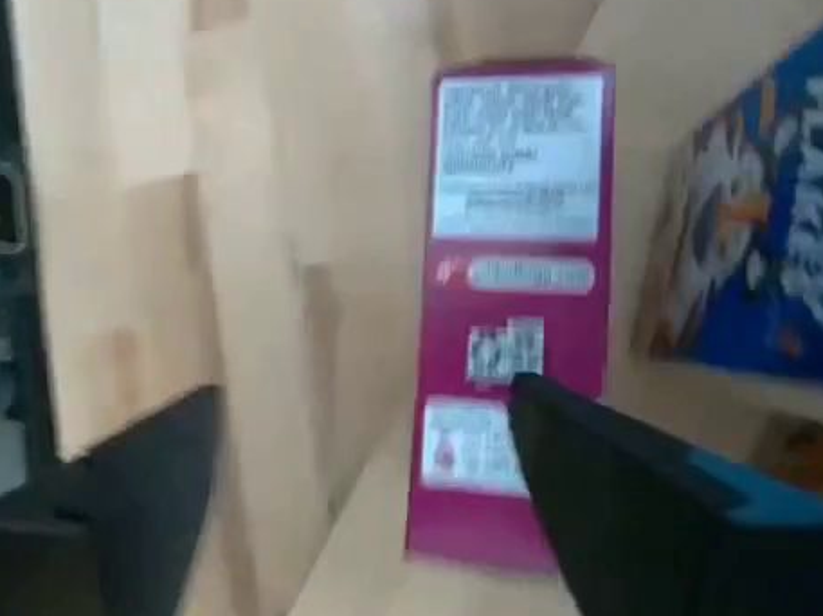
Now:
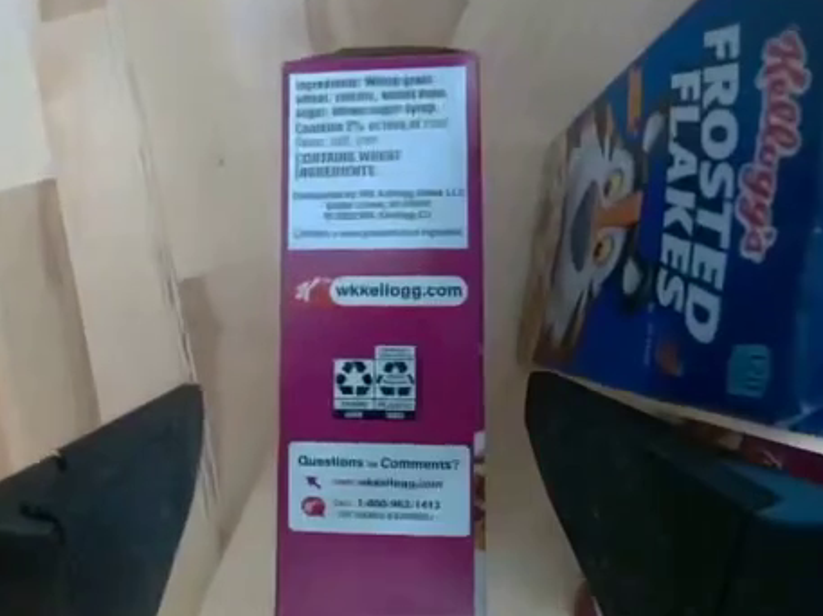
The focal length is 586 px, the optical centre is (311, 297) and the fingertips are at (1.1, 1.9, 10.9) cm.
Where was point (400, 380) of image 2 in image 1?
[525, 354]
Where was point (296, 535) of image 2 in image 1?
[426, 493]
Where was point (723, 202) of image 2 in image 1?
out of view
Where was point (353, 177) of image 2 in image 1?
[494, 173]
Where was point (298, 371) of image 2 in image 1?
[436, 340]
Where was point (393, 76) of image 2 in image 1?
[534, 84]
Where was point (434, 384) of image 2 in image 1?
[560, 356]
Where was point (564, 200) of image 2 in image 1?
[688, 200]
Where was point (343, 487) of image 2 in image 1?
[472, 447]
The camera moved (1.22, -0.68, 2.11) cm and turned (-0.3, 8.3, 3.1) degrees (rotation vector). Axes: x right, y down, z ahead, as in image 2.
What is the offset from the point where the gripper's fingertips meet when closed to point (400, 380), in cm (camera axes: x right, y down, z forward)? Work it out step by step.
Match in image 1: (525, 354)
Lens distortion: small
Without the rotation = (525, 354) rotated by (0.3, -8.3, -3.1) degrees = (436, 340)
Parallax in y = 340 − 380 = -40 px
Pixels from centre = 340 − 297 = 43 px
Depth = (focal length × move down − pixels from centre × move ahead) / parallax = (586 × (-0.68) − 43 × 2.11) / (-40) = (-398.48 − 90.73) / (-40) = -489.21 / (-40) = 12.2 cm
Right of the camera = (x − centre x) × depth / focal length = (400 − 311) × 12.2 / 586 = 1.9 cm
Down from the camera = (y − centre y) × depth / focal length = (380 − 297) × 12.2 / 586 = 1.7 cm
Offset = (right, down, depth) − fingertips = (1.9, 1.7, 12.2) − (1.1, 1.9, 10.9) = (0.8, -0.2, 1.3) cm
Is that point where the fingertips would close? maybe
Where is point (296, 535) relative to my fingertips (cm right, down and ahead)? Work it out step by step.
Match in image 1: (426, 493)
Lens distortion: small
Without the rotation = (426, 493) rotated by (0.3, -8.3, -3.1) degrees = (350, 482)
Parallax in x = 350 − 296 = 54 px
Pixels from centre = 350 − 311 = 39 px
Depth = (focal length × move right − pixels from centre × move ahead) / parallax = (586 × 1.22 − 39 × 2.11) / 54 = (714.92 − 82.29) / 54 = 632.63 / 54 = 11.7 cm
Right of the camera = (x − centre x) × depth / focal length = (296 − 311) × 11.7 / 586 = -0.3 cm
Down from the camera = (y − centre y) × depth / focal length = (535 − 297) × 11.7 / 586 = 4.8 cm
Offset = (right, down, depth) − fingertips = (-0.3, 4.8, 11.7) − (1.1, 1.9, 10.9) = (-1.4, 2.9, 0.8) cm
Is that point where the fingertips would close? no
